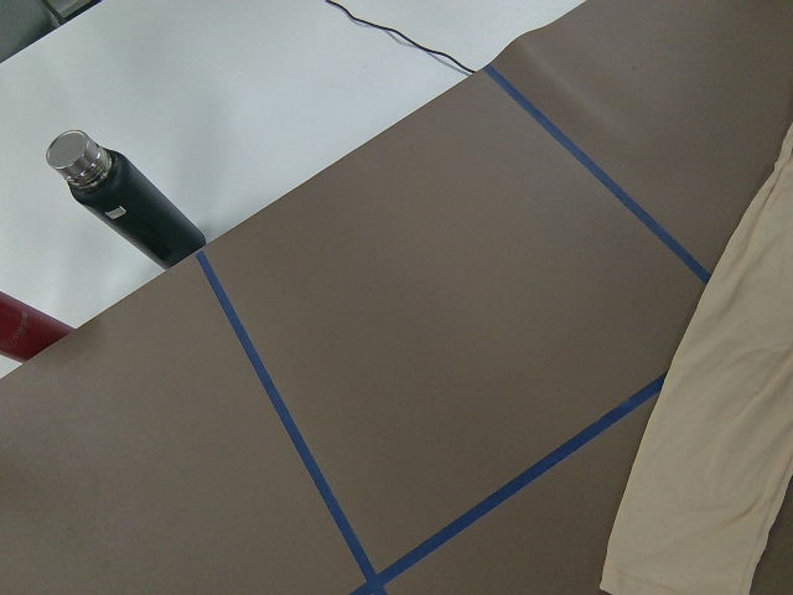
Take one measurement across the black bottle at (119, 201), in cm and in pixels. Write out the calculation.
Real size ≈ 6.7 cm
Opposite edges: (102, 219), (144, 177)
Apparent size = √((144 − 102)² + (219 − 177)²) = 59 px
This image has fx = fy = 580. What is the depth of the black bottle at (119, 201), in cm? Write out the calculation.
Depth = focal length × real size ÷ apparent size = 580 × 6.7 ÷ 59 = 65.9 cm
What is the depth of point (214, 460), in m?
0.557
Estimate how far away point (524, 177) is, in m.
0.614
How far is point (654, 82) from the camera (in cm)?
62.9
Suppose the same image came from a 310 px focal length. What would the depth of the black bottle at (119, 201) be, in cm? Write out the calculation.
Depth = focal length × real size ÷ apparent size = 310 × 6.7 ÷ 59 = 35.2 cm
